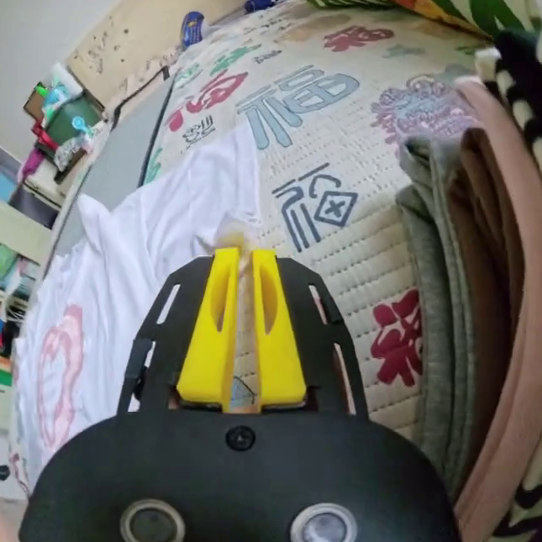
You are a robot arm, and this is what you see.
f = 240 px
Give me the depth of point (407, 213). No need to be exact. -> Point (407, 213) sits about 21 cm away.
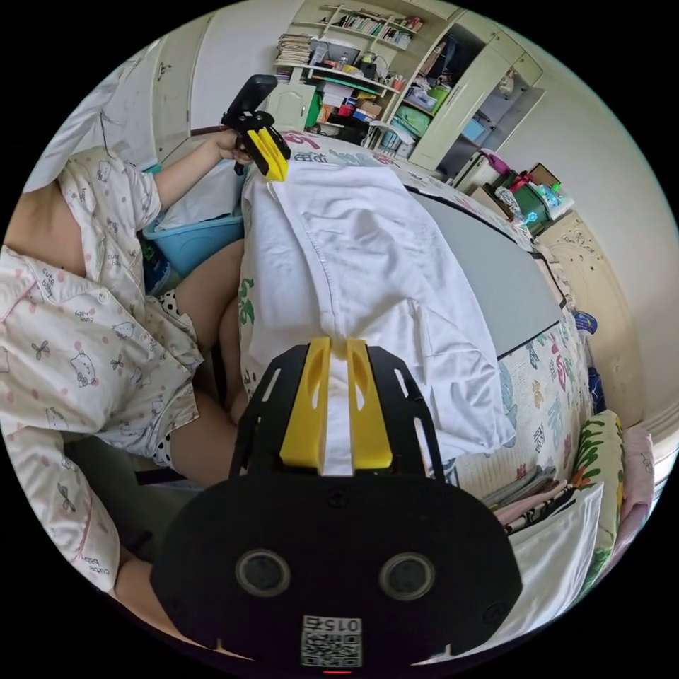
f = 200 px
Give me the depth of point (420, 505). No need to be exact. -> Point (420, 505) sits about 4 cm away.
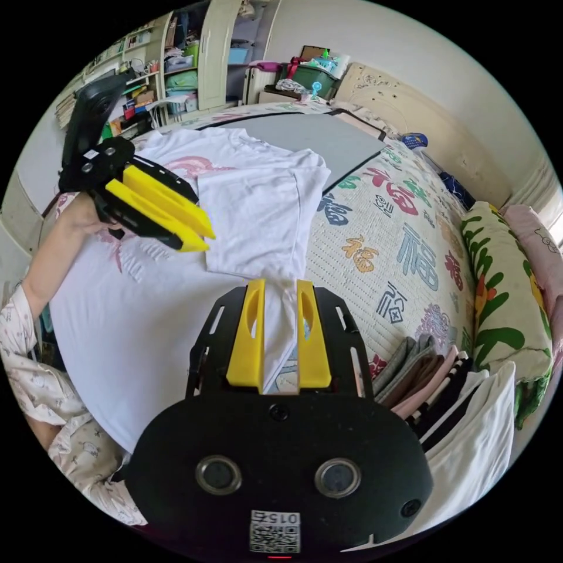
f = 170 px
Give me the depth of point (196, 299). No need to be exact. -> Point (196, 299) sits about 29 cm away.
